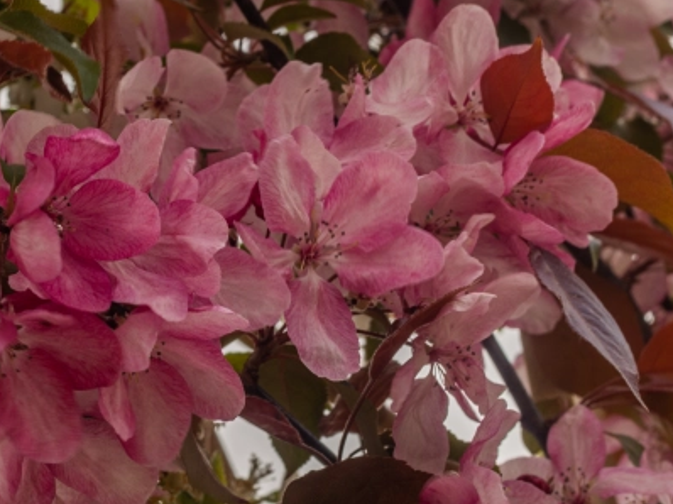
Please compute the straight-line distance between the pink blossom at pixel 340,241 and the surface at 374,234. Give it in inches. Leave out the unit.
0.3
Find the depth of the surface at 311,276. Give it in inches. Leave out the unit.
15.0
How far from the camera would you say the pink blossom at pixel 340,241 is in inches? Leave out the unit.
15.0
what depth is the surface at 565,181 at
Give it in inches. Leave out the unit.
16.3
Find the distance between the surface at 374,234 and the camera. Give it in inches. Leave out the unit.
14.9
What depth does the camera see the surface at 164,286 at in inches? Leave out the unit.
13.4
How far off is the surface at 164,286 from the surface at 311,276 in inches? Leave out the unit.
2.0
